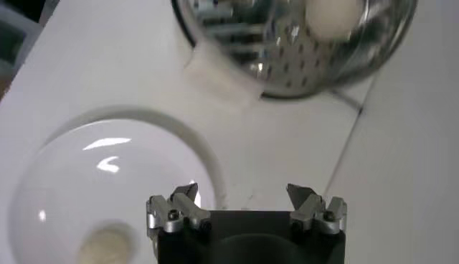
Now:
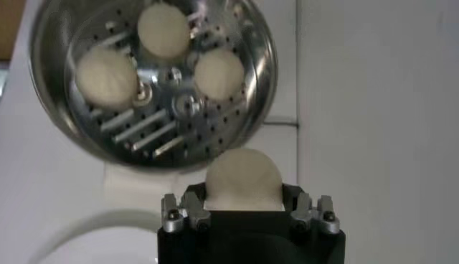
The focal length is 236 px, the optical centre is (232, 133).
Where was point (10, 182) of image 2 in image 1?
[73, 47]
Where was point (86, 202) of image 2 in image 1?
[135, 98]
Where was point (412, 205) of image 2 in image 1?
out of view
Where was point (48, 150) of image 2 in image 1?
[117, 30]
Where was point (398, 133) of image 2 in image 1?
out of view
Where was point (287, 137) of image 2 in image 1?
[347, 120]
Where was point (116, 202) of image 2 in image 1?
[163, 110]
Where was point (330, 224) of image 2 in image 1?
on the gripper
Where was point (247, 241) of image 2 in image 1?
on the gripper
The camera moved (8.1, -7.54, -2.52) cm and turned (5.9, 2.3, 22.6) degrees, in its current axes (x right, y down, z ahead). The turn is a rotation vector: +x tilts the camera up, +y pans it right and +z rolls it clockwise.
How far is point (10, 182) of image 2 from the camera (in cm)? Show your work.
In image 1: (73, 47)
Lens distortion: small
Without the rotation = (73, 47) rotated by (-5.9, -2.3, -22.6) degrees = (45, 140)
Shift in y = 140 - 182 = -42 px
Pixels from centre = 140 - 133 = 7 px
Depth = (focal length × move down - pixels from centre × move ahead) / shift = (236 × (-7.54) - 7 × (-2.52)) / (-42) = (-1779.44 - (-17.64)) / (-42) = -1761.8 / (-42) = 41.9 cm
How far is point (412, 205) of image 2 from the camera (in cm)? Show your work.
In image 1: out of view, so can't triangulate
Estimated depth ≈ 27.6 cm
